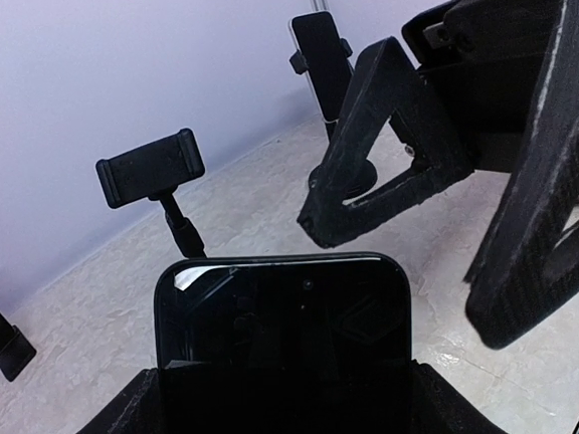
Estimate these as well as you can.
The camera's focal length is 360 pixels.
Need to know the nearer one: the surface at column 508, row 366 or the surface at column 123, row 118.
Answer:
The surface at column 508, row 366
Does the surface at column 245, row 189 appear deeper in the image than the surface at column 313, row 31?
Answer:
Yes
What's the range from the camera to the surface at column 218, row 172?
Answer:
0.747 meters
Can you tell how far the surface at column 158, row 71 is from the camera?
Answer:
0.602 meters
